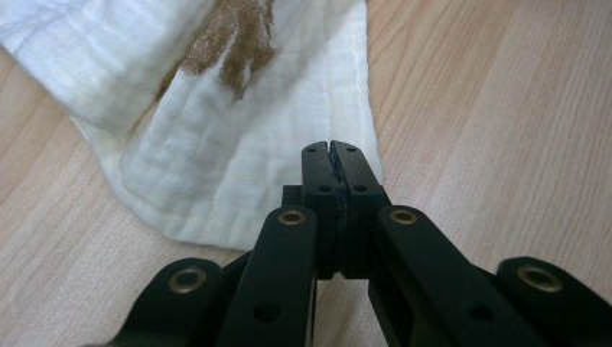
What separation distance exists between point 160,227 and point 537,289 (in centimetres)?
10.2

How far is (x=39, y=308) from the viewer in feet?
0.315

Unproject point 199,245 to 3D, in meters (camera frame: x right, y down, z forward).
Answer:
(-0.032, 0.022, 0.094)

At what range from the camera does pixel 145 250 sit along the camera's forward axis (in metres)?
0.102

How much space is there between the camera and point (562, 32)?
0.138 m

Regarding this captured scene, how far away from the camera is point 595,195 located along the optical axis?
4.66 inches

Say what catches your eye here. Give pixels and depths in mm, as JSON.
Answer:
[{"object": "cloth", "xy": [217, 145], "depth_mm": 100}]

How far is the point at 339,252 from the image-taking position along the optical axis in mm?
80

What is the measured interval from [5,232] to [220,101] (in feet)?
0.268

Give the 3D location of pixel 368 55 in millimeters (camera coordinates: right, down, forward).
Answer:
(25, -48, 127)

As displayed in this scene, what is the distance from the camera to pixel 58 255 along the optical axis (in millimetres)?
100

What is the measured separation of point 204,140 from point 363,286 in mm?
70

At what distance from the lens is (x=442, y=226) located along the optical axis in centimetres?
11.1

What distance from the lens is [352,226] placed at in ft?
0.259

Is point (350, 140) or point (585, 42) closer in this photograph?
point (350, 140)

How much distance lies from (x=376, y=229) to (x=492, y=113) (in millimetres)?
86
